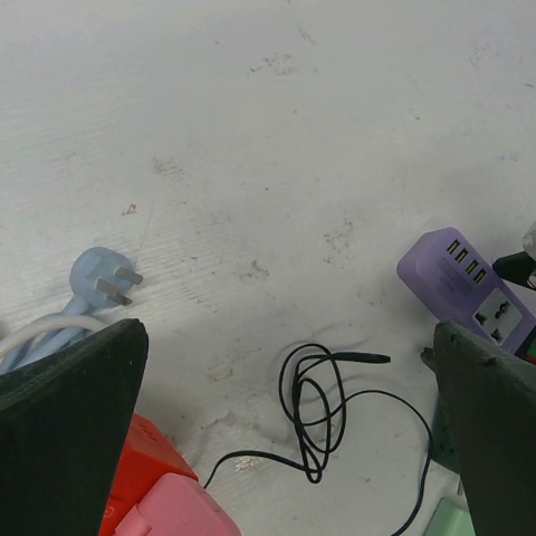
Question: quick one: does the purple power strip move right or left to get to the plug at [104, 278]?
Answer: Left

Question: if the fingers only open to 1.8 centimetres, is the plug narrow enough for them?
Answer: No

